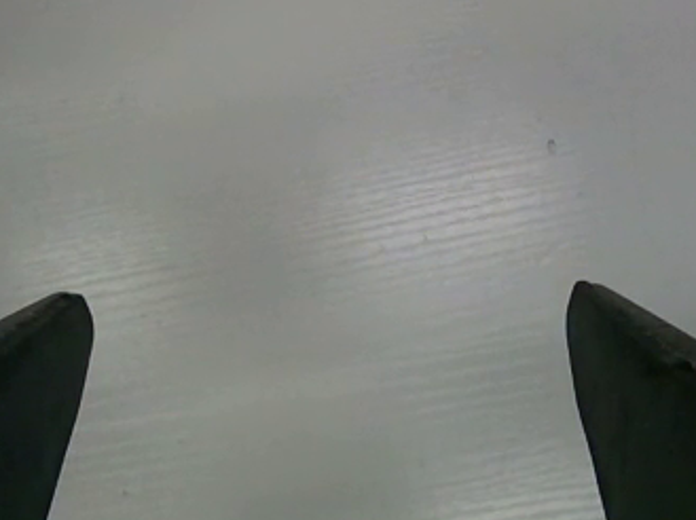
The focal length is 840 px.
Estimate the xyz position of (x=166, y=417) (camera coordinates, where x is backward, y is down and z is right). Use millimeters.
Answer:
(-305, 56, -65)

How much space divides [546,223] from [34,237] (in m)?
0.192

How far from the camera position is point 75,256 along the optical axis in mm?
307

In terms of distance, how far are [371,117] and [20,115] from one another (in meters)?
0.132

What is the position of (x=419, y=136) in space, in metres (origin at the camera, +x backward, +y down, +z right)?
(-0.321, -0.048, 0.028)

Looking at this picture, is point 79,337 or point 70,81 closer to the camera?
point 79,337

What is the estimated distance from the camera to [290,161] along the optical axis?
31.6 centimetres

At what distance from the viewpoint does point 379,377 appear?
0.312 metres

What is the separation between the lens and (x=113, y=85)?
0.313 meters

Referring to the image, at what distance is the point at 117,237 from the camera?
30.9 centimetres

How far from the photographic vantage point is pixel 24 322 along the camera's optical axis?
0.125 m

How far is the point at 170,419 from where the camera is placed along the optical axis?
1.001 feet

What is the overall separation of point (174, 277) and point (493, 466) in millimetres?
136

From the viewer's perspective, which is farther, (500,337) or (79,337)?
(500,337)

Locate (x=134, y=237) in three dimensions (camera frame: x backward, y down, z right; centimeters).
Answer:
(-30.9, -0.9, -7.9)

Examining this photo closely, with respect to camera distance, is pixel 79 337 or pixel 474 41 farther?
pixel 474 41

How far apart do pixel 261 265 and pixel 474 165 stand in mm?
90

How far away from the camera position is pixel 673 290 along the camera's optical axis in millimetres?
323

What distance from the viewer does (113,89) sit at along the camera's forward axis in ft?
1.026

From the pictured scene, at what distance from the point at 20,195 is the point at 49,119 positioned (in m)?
0.030

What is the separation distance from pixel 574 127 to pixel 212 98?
14.1cm
